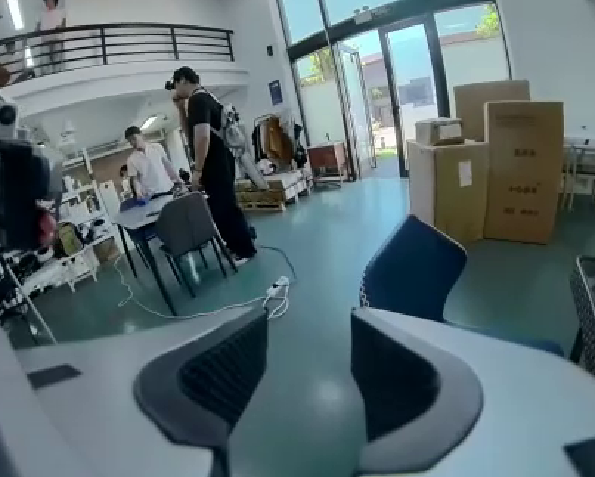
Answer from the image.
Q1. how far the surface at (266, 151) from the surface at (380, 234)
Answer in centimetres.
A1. 286.4

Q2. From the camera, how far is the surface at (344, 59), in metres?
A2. 3.171

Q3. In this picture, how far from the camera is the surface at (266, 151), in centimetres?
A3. 401.3

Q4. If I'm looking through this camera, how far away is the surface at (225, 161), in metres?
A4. 1.745

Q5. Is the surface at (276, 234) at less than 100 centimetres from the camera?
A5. nope

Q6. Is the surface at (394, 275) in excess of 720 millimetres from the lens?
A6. nope

